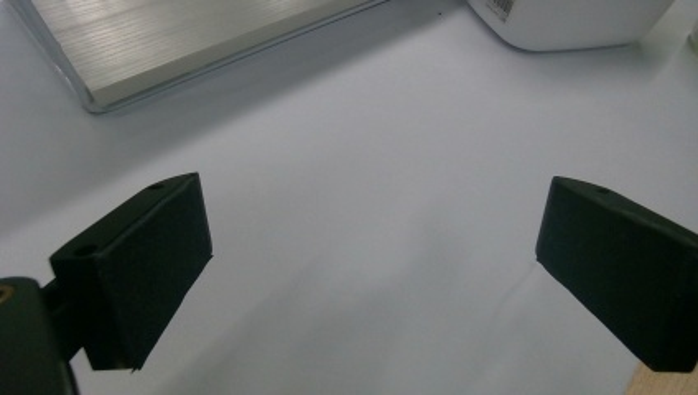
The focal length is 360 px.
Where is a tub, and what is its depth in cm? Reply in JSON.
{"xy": [577, 20], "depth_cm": 22.5}
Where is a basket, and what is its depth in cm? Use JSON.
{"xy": [204, 32], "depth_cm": 20.9}
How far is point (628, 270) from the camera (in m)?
0.07
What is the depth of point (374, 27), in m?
0.25
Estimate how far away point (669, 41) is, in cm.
26.6
